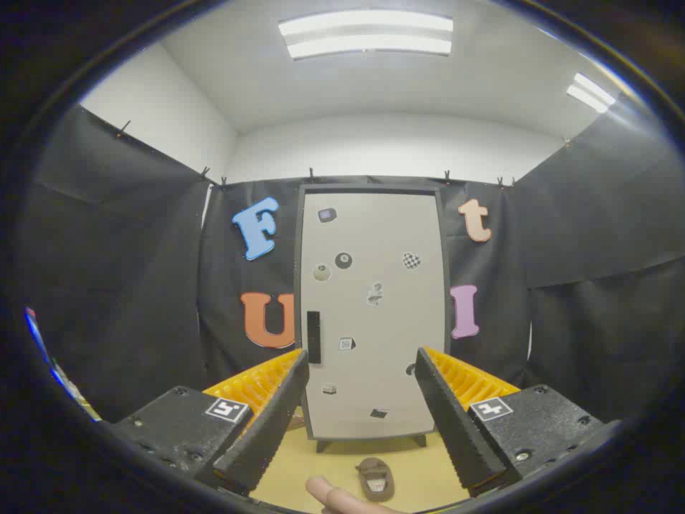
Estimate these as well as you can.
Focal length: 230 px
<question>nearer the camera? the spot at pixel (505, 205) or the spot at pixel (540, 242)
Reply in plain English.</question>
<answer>The spot at pixel (540, 242), it seems.</answer>
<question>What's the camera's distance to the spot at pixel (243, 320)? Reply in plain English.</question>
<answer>Close to 45.2 inches.</answer>
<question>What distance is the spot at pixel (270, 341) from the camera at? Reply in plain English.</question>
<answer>Around 43.5 inches.</answer>
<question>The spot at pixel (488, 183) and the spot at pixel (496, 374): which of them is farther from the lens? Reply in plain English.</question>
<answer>The spot at pixel (488, 183) is the more distant one.</answer>
